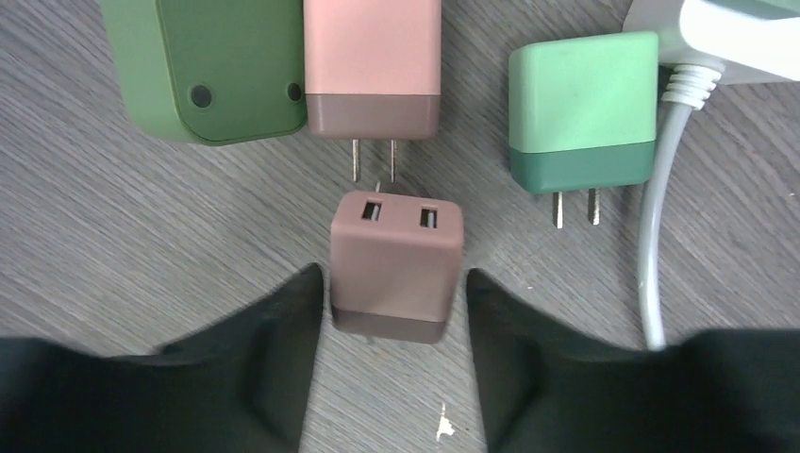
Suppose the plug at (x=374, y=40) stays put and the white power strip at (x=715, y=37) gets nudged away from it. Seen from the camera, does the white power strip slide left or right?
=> right
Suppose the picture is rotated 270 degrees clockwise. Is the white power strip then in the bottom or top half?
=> top
